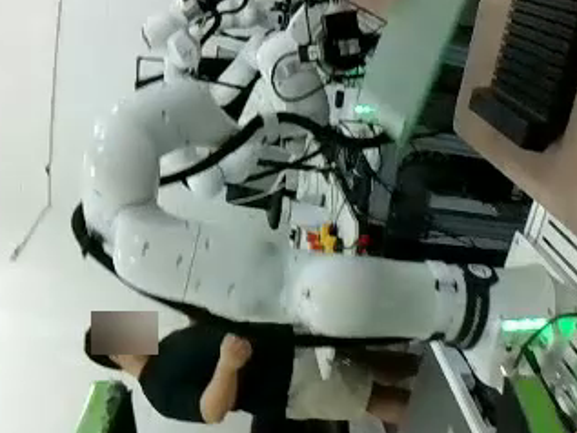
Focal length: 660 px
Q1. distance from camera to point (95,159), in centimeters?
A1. 87.0 centimeters.

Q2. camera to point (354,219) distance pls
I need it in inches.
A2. 81.3 inches.

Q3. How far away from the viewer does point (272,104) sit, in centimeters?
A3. 107.6 centimeters.

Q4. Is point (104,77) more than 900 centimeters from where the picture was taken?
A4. No.

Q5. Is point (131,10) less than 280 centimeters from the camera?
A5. No.

